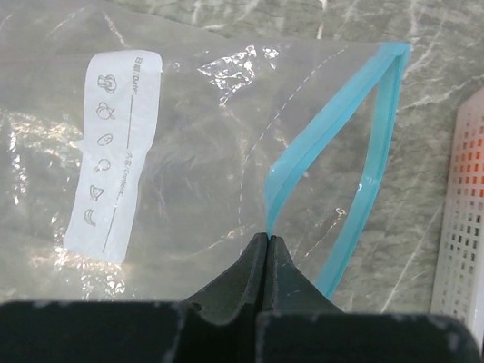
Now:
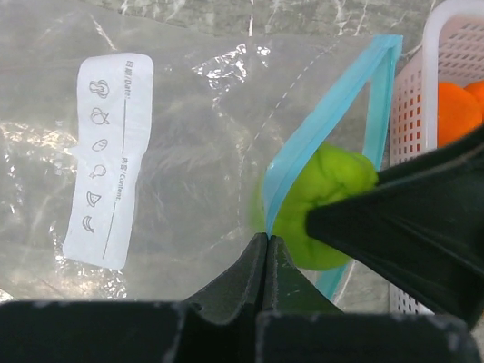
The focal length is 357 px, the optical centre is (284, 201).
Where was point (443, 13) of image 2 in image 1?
out of view
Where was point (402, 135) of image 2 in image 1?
[466, 164]
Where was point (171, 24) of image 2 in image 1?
[240, 25]
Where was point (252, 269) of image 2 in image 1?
on the gripper
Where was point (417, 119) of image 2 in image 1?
out of view
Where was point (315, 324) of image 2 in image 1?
on the gripper
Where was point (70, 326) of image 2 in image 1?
on the gripper
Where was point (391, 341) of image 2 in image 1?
on the gripper
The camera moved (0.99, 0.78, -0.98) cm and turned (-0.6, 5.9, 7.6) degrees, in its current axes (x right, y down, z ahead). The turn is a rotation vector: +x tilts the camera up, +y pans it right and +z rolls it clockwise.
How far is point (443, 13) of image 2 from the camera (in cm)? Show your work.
In image 1: out of view, so can't triangulate
Estimated depth: about 27.2 cm
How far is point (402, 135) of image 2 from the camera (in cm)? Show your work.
In image 1: (466, 164)
Lens distortion: small
With the camera's turn undone = (466, 164) rotated by (0.6, -5.9, -7.6) degrees = (416, 142)
Parallax in x = 416 - 402 = 14 px
Pixels from centre = 416 - 284 = 132 px
Depth = (focal length * move right - pixels from centre * move ahead) / parallax = (357 * 0.99 - 132 * (-0.98)) / 14 = (353.43 - (-129.36)) / 14 = 482.79 / 14 = 34.5 cm
